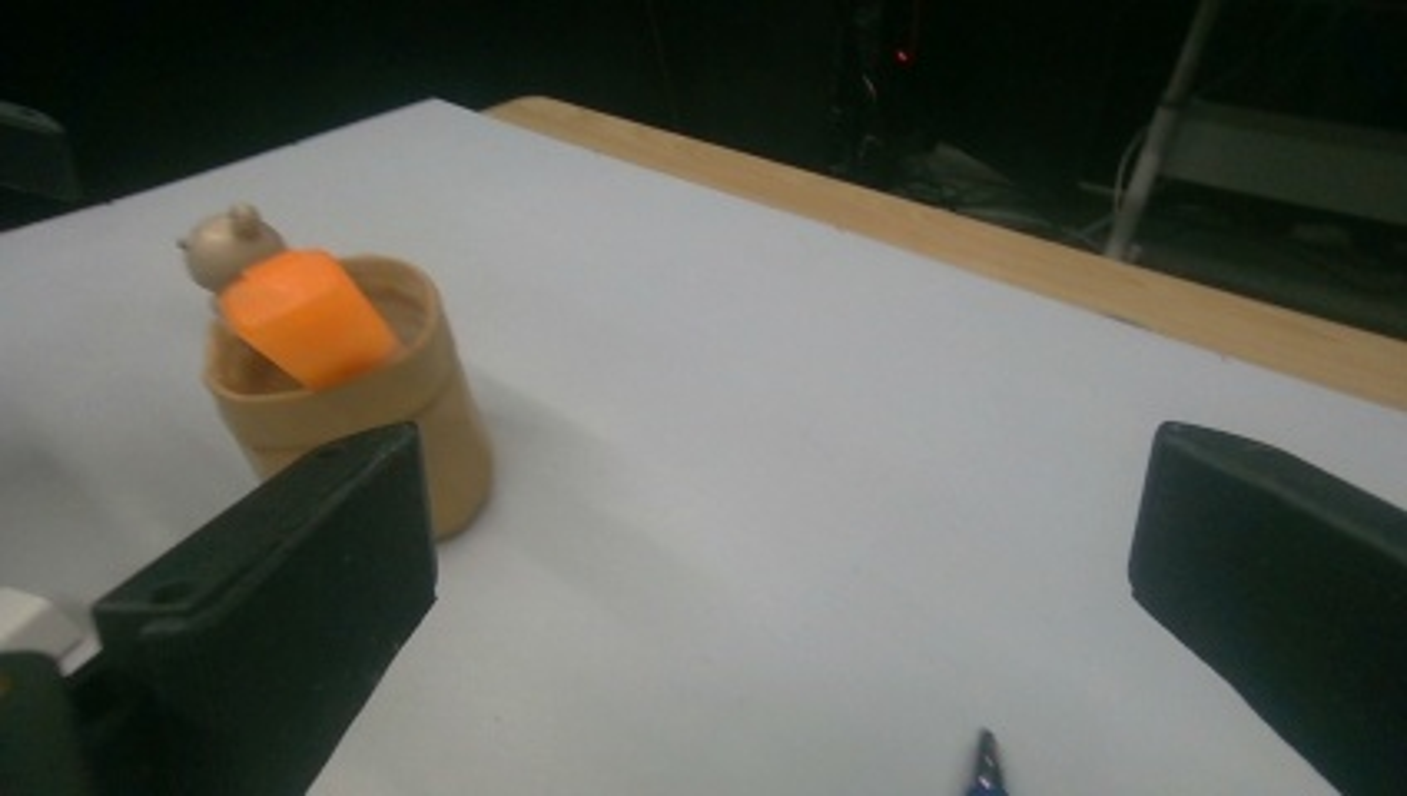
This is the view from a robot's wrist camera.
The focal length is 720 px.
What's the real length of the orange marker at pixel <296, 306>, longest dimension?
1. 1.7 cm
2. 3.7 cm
2
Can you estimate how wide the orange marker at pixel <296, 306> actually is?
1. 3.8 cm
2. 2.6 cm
2
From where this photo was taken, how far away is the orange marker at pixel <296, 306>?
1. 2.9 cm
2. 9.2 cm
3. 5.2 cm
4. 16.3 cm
4
